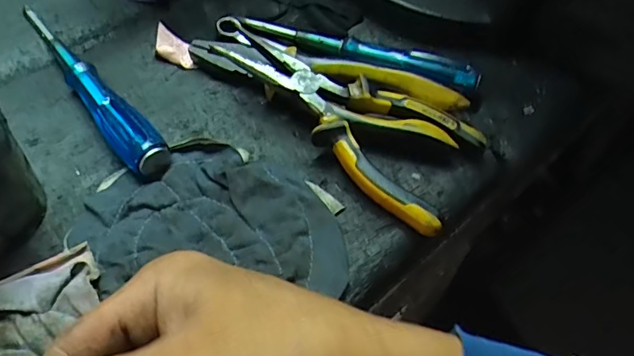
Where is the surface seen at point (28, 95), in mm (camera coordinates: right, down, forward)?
(-205, -59, 353)

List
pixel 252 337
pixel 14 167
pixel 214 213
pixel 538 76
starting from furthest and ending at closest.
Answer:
1. pixel 538 76
2. pixel 214 213
3. pixel 14 167
4. pixel 252 337

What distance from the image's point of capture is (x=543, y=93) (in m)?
0.386

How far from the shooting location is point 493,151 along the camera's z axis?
1.153 feet

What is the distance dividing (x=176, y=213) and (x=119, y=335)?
132 millimetres

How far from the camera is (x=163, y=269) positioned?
18.2cm

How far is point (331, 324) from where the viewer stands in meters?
0.163

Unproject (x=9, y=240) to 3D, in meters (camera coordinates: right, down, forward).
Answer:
(-0.173, 0.035, 0.279)

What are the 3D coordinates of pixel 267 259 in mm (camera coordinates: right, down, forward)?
(-28, 47, 283)

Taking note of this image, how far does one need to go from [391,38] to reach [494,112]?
10.6cm

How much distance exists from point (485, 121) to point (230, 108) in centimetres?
18.7

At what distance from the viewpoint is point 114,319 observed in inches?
6.94

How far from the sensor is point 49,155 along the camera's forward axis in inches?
12.87

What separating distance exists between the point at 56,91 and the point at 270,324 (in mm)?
288

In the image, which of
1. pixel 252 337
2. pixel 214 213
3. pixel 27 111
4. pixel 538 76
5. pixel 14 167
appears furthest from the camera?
pixel 538 76

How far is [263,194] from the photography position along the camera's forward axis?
30.5cm

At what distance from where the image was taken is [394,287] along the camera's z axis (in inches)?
12.65

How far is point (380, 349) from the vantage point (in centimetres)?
16.3

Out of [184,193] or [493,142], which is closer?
[184,193]

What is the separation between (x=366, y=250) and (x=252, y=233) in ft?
0.226

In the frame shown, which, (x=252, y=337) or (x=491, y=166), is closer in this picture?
(x=252, y=337)

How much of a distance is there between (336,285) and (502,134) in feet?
0.561

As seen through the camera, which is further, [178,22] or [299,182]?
[178,22]
